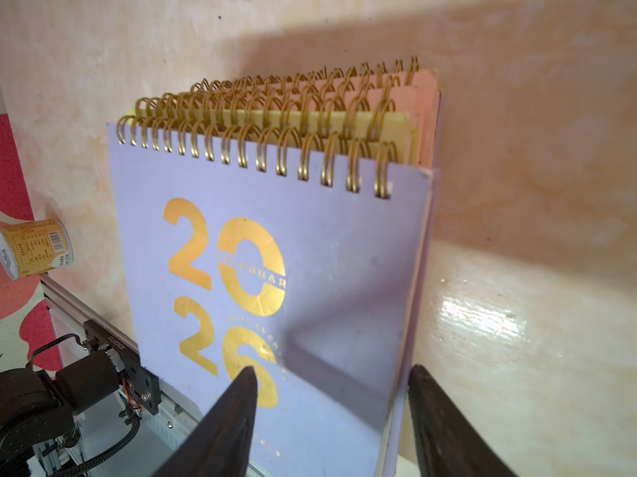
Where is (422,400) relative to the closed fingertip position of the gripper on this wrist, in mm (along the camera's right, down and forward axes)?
(29, 0, -12)

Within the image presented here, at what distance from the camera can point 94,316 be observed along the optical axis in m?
0.442

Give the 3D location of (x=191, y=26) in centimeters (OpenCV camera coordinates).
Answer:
(-9.5, -14.8, 20.0)

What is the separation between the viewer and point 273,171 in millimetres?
91

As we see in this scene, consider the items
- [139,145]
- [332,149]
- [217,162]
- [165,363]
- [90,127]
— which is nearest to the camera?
[332,149]

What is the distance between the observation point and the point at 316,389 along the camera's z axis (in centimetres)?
10.5

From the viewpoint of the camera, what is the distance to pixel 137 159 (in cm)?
12.6

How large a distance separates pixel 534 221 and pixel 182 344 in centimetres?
18.2

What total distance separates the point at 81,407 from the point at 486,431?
46.7 cm

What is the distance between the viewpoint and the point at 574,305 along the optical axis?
11.8 cm

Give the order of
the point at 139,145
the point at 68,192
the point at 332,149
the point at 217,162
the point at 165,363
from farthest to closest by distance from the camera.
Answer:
the point at 68,192, the point at 165,363, the point at 139,145, the point at 217,162, the point at 332,149

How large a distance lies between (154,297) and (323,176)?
0.392ft

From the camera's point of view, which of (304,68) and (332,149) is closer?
(332,149)

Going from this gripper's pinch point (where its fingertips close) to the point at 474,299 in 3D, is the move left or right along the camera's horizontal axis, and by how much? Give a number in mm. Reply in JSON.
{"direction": "right", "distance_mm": 79}

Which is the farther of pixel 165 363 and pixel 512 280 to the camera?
pixel 165 363

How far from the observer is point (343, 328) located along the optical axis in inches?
3.69

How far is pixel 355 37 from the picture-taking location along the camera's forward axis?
0.463 feet

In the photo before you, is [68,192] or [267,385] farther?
[68,192]

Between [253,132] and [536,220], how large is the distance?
12.8 cm

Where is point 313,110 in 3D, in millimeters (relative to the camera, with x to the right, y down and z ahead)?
(-1, -43, 95)

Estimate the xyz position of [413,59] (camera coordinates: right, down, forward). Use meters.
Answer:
(0.047, -0.083, 0.129)

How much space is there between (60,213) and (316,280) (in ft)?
1.718

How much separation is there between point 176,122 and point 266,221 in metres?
0.061

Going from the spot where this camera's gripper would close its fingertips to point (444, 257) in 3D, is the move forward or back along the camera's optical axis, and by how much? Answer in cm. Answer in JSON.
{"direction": "forward", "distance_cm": 4.6}

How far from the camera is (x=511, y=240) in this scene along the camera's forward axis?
0.125 metres

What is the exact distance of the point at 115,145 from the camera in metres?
0.131

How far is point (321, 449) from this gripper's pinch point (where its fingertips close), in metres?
0.035
